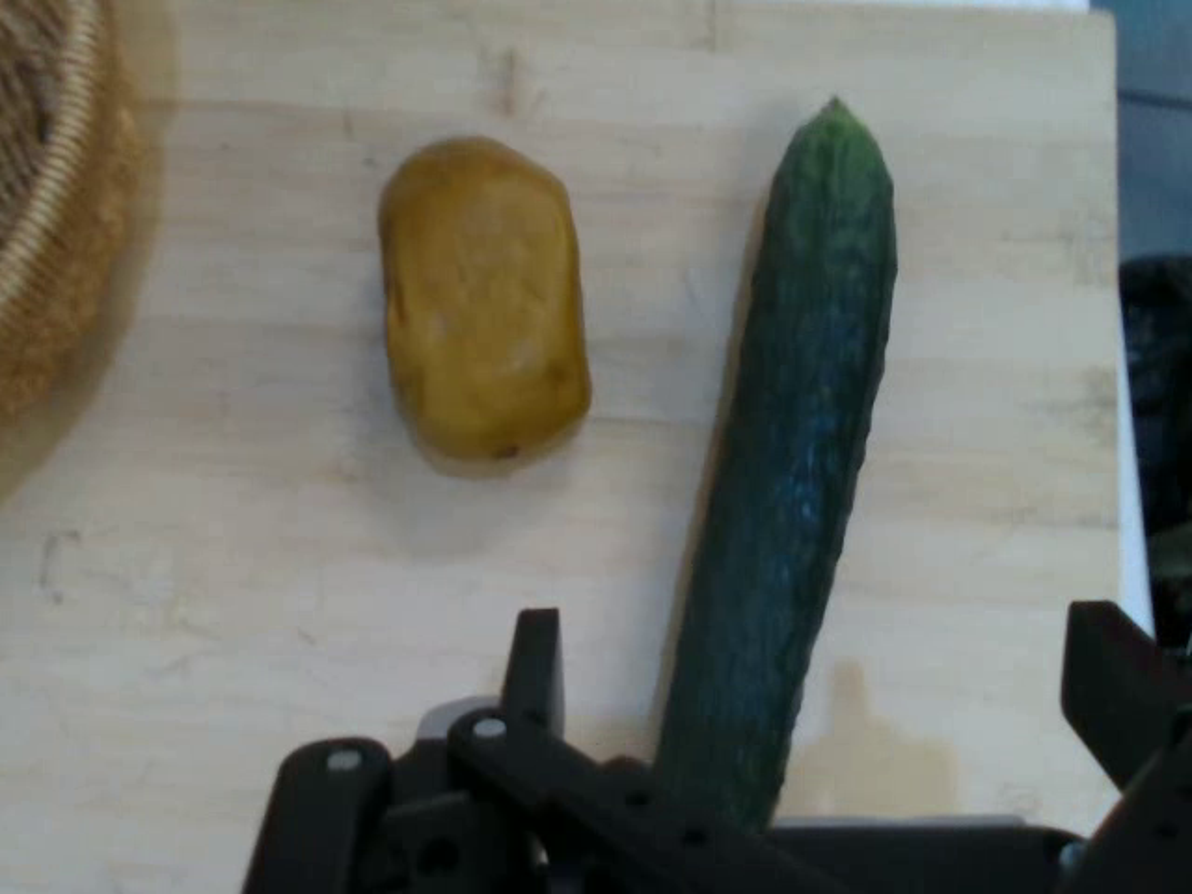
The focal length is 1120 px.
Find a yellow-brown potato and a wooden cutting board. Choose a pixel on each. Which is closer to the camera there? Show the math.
Yellow-brown potato: at (487, 300), depth ≈ 29.7 cm
Wooden cutting board: at (226, 617), depth ≈ 33.6 cm
Comparison: 29.7 < 33.6
Closer: yellow-brown potato
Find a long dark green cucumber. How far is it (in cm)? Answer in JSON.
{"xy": [792, 485], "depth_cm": 29.8}
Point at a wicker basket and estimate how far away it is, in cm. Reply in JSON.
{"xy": [56, 224], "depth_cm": 28.4}
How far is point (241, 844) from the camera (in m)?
0.32
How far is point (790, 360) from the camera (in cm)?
30.6
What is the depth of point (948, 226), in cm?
35.0
